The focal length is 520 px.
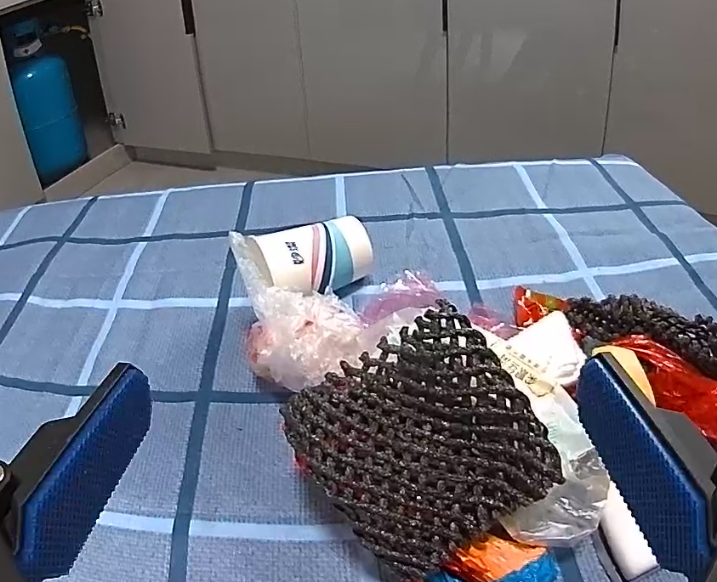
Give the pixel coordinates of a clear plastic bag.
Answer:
(570,474)

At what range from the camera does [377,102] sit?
1.394m

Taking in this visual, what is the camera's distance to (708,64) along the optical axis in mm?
976

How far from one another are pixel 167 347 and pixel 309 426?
0.202 metres

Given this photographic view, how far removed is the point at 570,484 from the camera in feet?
0.784

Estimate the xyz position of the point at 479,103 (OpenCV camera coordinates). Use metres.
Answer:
(0.318, -0.484, 1.285)

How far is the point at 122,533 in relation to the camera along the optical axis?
27.0 centimetres

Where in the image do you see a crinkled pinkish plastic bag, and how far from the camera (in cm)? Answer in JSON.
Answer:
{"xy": [306, 338], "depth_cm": 32.1}

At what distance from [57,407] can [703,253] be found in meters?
0.585

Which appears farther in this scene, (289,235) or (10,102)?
(10,102)

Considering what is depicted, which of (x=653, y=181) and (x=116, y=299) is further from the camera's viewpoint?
(x=653, y=181)

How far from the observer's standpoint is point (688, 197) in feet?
3.969

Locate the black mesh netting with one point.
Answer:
(425, 440)

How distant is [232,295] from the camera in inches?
17.64

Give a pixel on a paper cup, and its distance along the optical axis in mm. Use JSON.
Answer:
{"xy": [315, 253], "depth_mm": 398}

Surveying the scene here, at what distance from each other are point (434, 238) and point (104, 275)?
32.3 cm

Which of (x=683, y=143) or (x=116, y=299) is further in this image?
(x=683, y=143)

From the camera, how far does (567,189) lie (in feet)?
1.791

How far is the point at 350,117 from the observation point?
1455 mm

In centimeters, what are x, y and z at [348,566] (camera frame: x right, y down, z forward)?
(-0.5, 15.0, 25.7)

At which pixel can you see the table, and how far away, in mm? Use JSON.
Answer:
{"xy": [42, 321], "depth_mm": 422}

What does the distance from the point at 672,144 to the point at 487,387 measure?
1243 millimetres

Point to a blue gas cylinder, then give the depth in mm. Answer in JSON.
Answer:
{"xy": [51, 109], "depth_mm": 1577}
